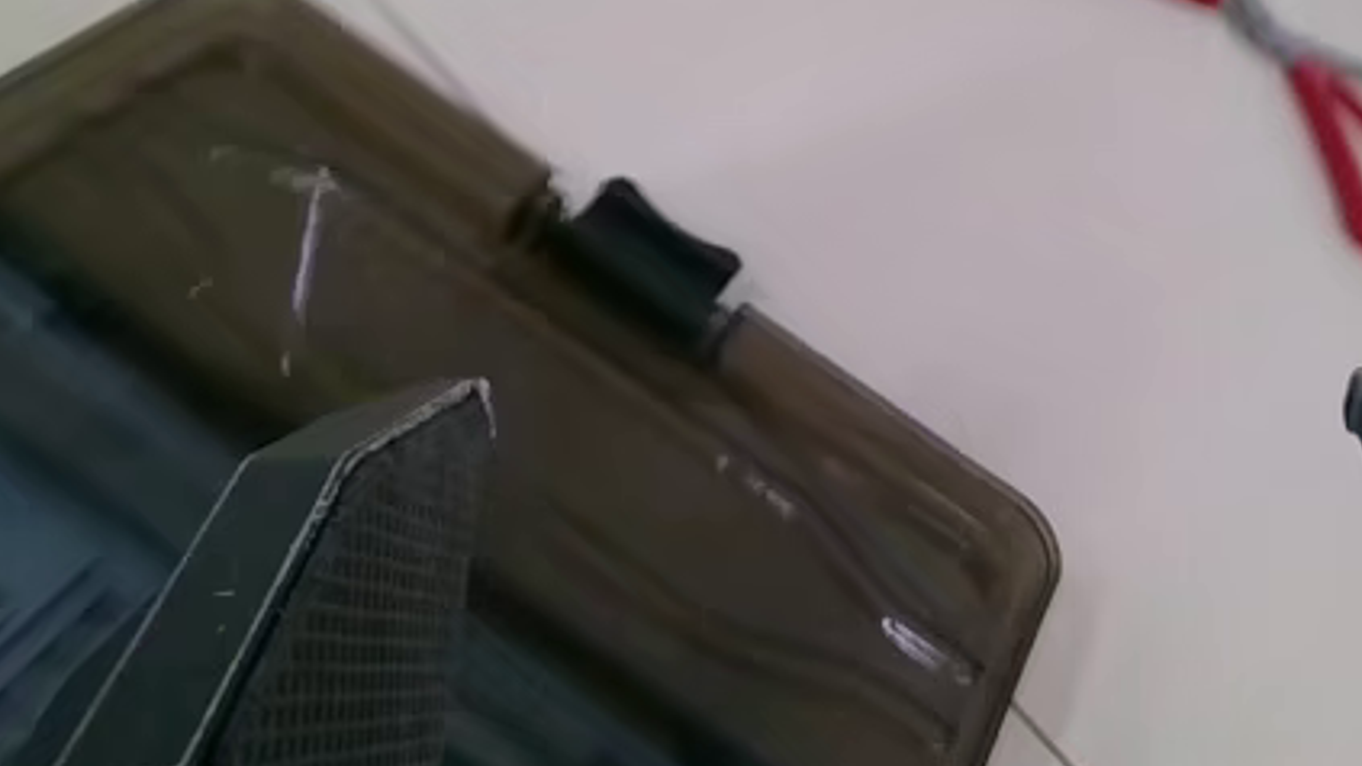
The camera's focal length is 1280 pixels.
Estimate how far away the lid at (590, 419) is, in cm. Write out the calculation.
Physical size: about 20.9 cm
Edges: (71, 39), (1000, 720)
Size in pixels = sqrt((1000 - 71)^2 + (720 - 39)^2) = 1152 px
Depth = focal length * physical size / size in pixels = 1280 * 20.9 / 1152 = 23.2 cm
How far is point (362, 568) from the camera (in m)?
0.075
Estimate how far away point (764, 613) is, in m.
0.222
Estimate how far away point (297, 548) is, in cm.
6.8
